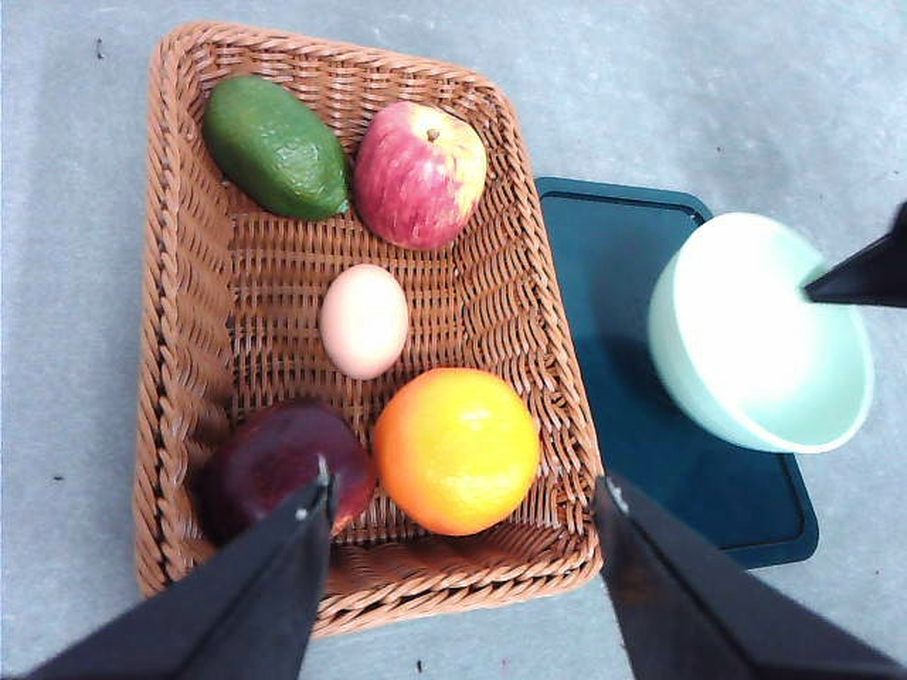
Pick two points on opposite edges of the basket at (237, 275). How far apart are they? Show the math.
Real size ≈ 19.9 cm
Edges: (142, 323), (571, 340)
Size in the image = √((571 − 142)² + (340 − 323)²) = 429 px
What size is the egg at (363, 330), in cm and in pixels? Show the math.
Real size ≈ 5.9 cm
Edges: (363, 264), (363, 378)
Size in the image = 378 − 264 = 114 px
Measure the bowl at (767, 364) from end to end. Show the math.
Real size ≈ 13.7 cm
Edges: (688, 239), (828, 449)
Size in the image = √((828 − 688)² + (449 − 239)²) = 252 px
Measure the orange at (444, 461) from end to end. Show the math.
Real size ≈ 7.4 cm
Edges: (400, 506), (515, 391)
Size in the image = √((515 − 400)² + (506 − 391)²) = 163 px
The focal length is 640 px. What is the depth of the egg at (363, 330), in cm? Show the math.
Depth = focal length × real size ÷ size in the image = 640 × 5.9 ÷ 114 = 33.1 cm
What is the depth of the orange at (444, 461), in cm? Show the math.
Depth = focal length × real size ÷ size in the image = 640 × 7.4 ÷ 163 = 29.1 cm
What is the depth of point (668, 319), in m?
0.355
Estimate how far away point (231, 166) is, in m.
0.333
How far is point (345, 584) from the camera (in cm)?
25.5
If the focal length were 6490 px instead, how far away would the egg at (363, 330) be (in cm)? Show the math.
Depth = focal length × real size ÷ size in the image = 6490 × 5.9 ÷ 114 = 335.9 cm
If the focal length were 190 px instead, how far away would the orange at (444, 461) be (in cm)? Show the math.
Depth = focal length × real size ÷ size in the image = 190 × 7.4 ÷ 163 = 8.6 cm
